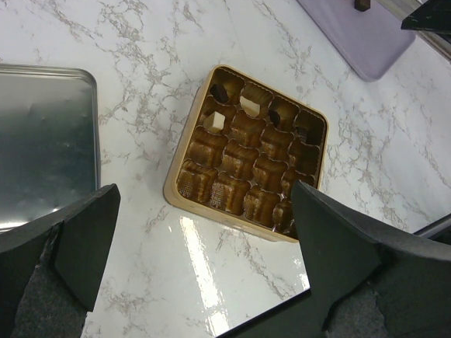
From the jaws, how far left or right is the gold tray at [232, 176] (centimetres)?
3.5cm to the right.
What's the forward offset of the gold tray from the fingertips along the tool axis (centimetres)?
14.3cm.
